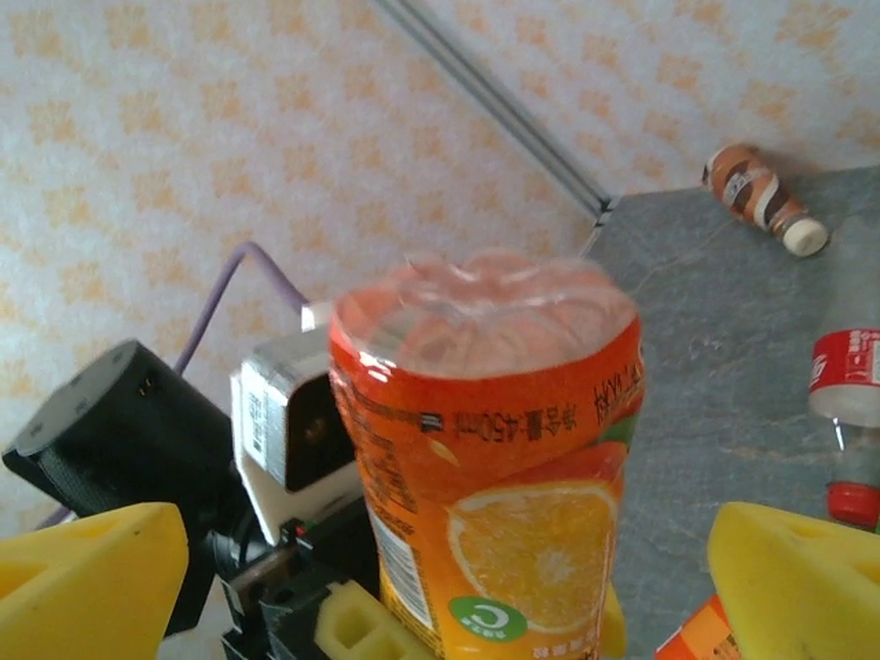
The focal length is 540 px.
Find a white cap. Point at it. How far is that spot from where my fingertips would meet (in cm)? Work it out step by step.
Where the fingertips would meet: at (447, 527), depth ≈ 9.3 cm
White cap: at (805, 237), depth ≈ 49.4 cm
Forward = object depth - fingertip depth = 49.4 - 9.3 = 40.1 cm
Right of the fingertips ≈ 33.3 cm
Down from the fingertips ≈ -11.7 cm
Straight-line distance = √(forward² + right² + down²) = √(40.1² + 33.3² + (-11.7)²) = 53.4 cm
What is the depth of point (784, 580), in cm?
7.4
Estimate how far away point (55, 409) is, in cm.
21.0
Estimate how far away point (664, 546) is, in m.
0.461
